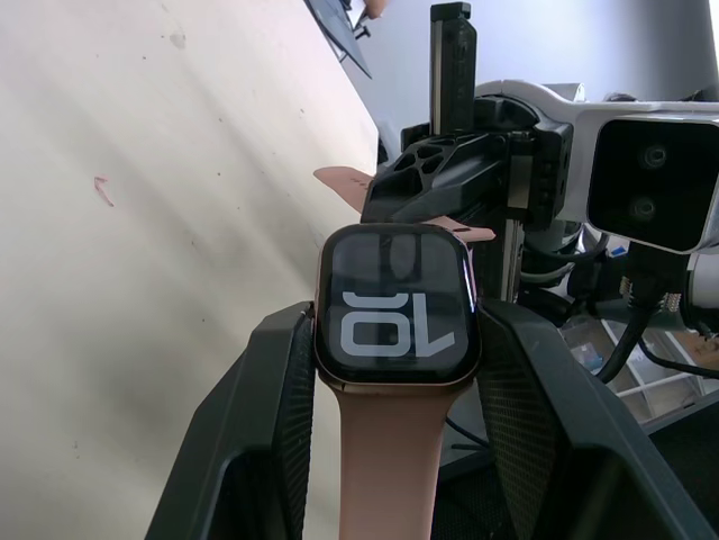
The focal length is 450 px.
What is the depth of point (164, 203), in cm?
17.5
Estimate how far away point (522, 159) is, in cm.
15.5
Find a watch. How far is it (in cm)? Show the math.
Pixel: (398, 342)
Edge pixels: (325, 381), (471, 381)
Apparent size = 471 - 325 = 146 px
Real size ~ 2.8 cm
Depth = focal length * real size / apparent size = 450 * 2.8 / 146 = 8.6 cm
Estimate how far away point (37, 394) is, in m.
0.108
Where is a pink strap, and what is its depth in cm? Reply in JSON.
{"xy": [390, 432], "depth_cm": 9.3}
